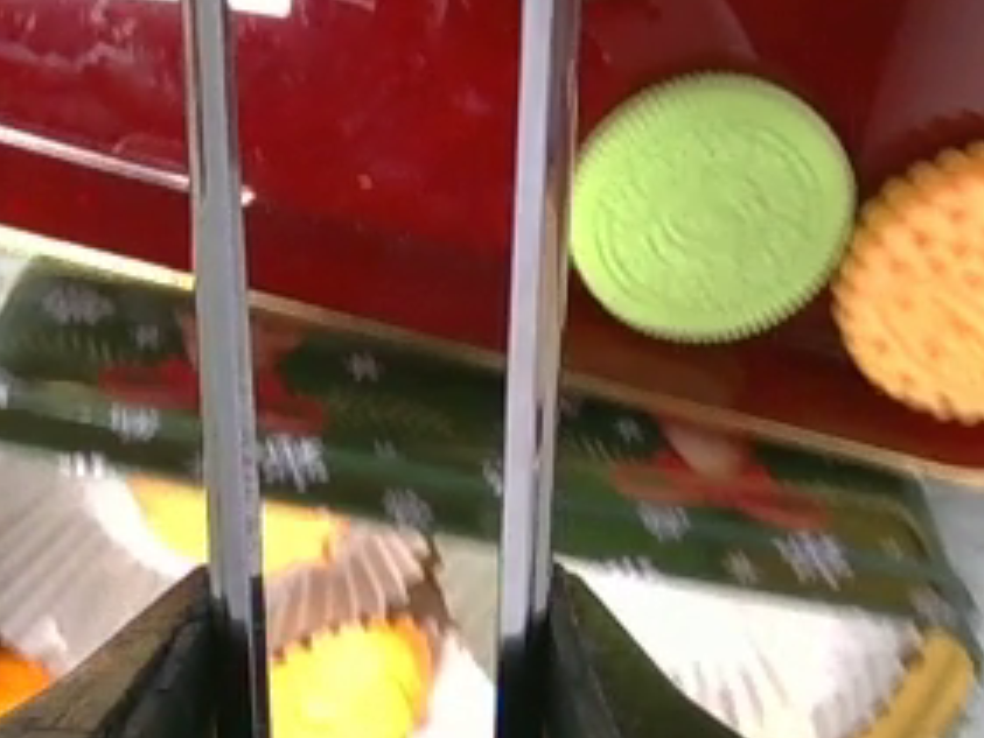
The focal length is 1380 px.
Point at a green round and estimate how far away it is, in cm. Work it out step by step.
Pixel: (712, 194)
Edges: (712, 75), (712, 341)
Apparent size = 341 - 75 = 266 px
True size ≈ 4.4 cm
Distance = focal length · true size / apparent size = 1380 · 4.4 / 266 = 22.8 cm
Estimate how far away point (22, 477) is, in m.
0.248
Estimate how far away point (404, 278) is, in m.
0.236
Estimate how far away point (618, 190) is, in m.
0.216
